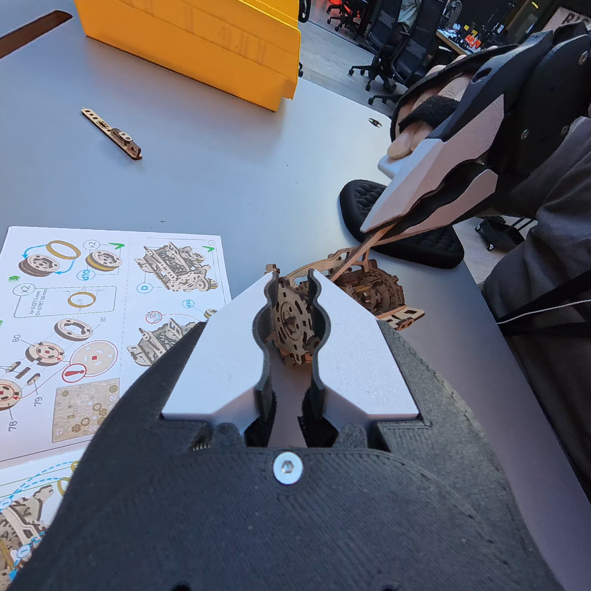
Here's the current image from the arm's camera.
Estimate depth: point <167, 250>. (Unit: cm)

approximately 20.6 centimeters

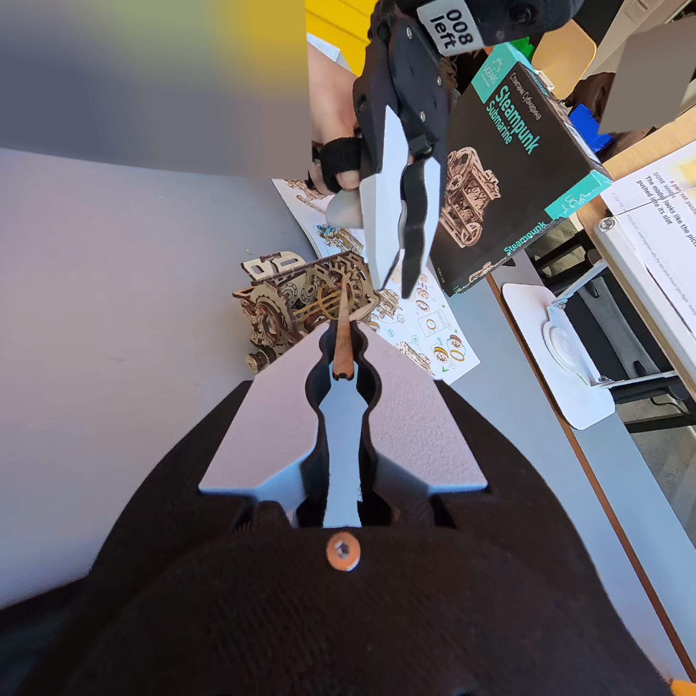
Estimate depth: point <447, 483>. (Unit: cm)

approximately 6.5 centimeters

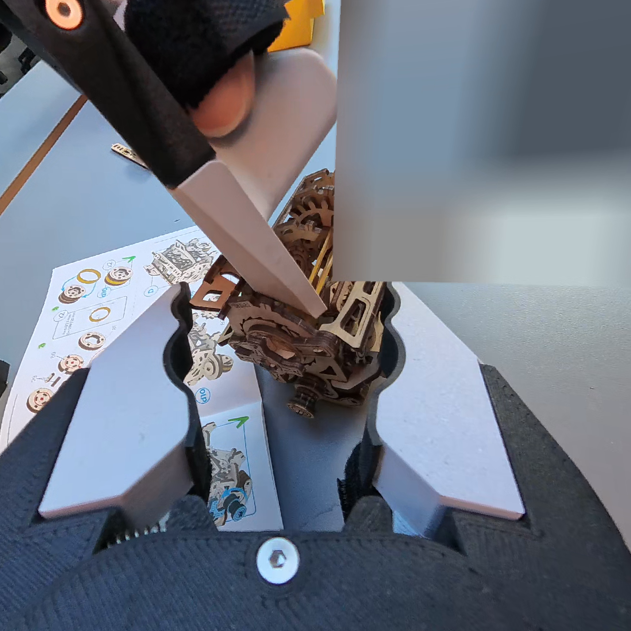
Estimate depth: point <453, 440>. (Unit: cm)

approximately 7.3 centimeters

